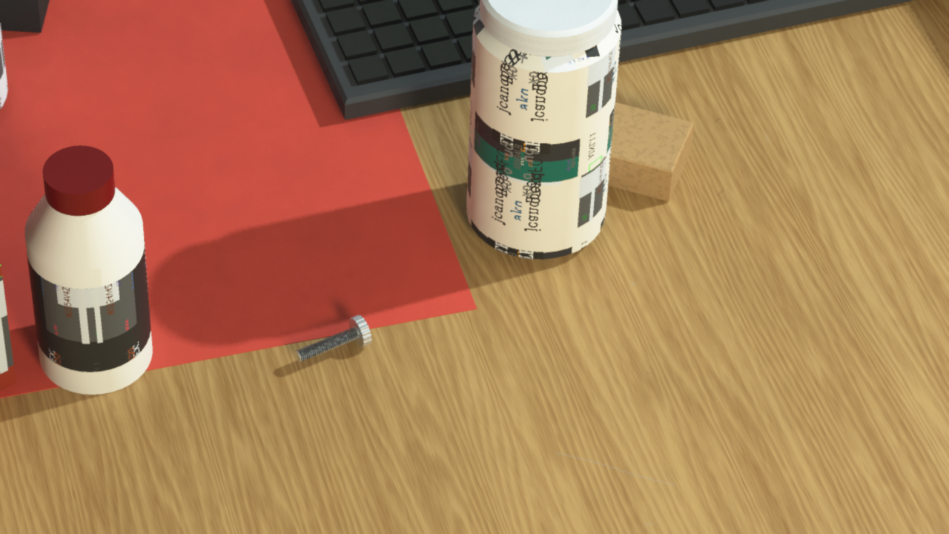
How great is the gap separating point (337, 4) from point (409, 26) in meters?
0.039

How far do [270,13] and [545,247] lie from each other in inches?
8.85

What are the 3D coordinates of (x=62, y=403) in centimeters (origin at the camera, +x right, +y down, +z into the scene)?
(-18.4, 6.1, 128.6)

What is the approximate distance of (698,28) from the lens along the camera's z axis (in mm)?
1455

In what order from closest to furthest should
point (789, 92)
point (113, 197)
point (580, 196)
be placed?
point (113, 197) < point (580, 196) < point (789, 92)

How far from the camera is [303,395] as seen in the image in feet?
4.244

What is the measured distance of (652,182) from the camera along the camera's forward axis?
1.381 m

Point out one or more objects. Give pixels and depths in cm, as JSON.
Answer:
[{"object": "bottle", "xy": [88, 276], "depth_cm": 123.6}]

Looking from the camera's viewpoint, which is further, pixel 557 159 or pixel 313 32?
pixel 313 32

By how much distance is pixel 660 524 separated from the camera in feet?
4.092

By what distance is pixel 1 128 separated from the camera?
1409 millimetres

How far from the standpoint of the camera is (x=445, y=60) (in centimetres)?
142.7

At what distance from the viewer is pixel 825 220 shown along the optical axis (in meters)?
1.381

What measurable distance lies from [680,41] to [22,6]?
1.090 feet

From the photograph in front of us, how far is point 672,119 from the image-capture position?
54.98 inches

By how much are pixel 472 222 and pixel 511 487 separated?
155 millimetres

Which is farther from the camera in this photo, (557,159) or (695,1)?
(695,1)

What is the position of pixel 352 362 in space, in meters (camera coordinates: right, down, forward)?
(-0.055, 0.043, 1.308)
